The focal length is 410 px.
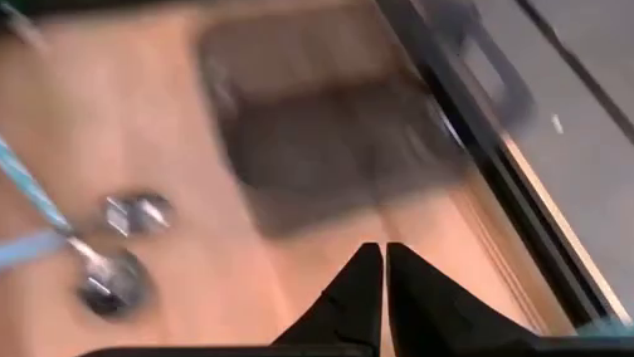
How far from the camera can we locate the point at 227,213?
0.285 meters

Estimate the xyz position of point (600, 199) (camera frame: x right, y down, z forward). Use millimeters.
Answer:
(927, 67, 1260)

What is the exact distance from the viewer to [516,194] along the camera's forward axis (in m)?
0.292

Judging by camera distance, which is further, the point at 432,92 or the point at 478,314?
the point at 432,92

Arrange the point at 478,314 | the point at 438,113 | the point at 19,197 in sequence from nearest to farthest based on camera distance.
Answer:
the point at 478,314 < the point at 19,197 < the point at 438,113

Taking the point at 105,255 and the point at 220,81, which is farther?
the point at 220,81

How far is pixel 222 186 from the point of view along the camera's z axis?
0.295 meters

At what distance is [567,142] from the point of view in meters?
1.372

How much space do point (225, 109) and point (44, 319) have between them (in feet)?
0.596

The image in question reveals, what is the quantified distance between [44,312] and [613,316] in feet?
1.146

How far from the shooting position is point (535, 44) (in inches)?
63.77

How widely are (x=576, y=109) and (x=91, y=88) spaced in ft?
5.282

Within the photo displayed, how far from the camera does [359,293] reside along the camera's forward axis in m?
0.073

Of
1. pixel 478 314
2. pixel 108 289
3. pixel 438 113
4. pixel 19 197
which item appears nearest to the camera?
pixel 478 314

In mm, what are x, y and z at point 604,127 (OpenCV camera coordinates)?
(1050, -187, 1414)

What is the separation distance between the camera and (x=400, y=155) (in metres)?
0.317

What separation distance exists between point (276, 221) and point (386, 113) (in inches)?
5.14

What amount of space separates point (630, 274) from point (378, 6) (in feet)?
4.044

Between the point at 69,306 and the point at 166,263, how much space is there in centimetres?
5.7

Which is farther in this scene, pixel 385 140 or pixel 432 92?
pixel 432 92

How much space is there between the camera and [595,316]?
0.248 metres

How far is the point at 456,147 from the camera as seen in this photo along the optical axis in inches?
12.71

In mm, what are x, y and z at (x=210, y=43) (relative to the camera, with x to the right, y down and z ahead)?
(-91, -117, 364)
